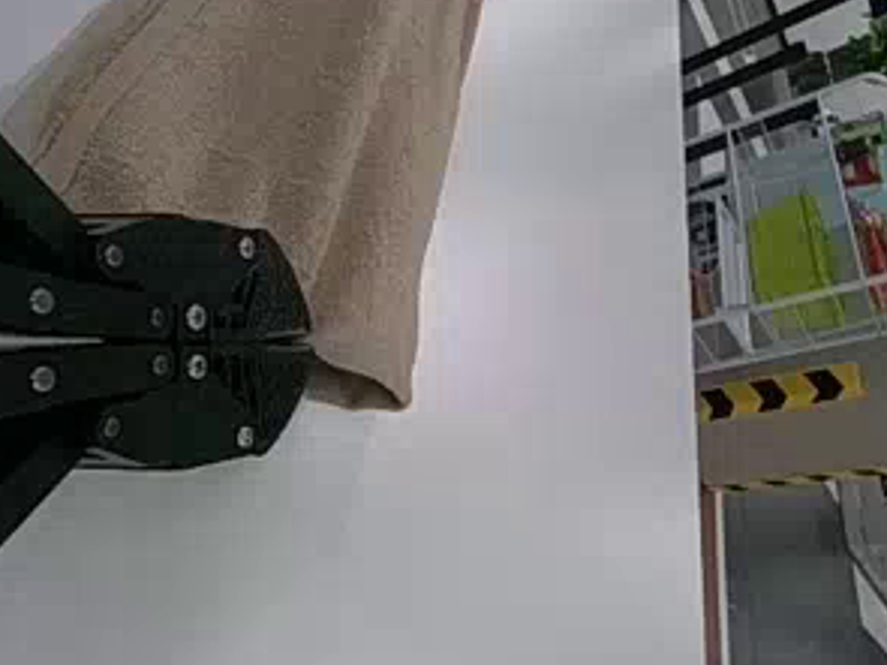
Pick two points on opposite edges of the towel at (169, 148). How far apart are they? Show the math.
True span: about 18.1 cm
Edges: (1, 118), (436, 196)
Apparent span = sqrt((436 - 1)^2 + (196 - 118)^2) = 442 px
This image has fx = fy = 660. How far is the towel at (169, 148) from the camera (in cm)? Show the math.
Depth = focal length * true span / apparent span = 660 * 18.1 / 442 = 27.0 cm
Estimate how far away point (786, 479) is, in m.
2.889
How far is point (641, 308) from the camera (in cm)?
59.2
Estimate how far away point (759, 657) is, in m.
3.169
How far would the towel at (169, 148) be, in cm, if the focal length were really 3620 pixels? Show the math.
Depth = focal length * true span / apparent span = 3620 * 18.1 / 442 = 148.2 cm
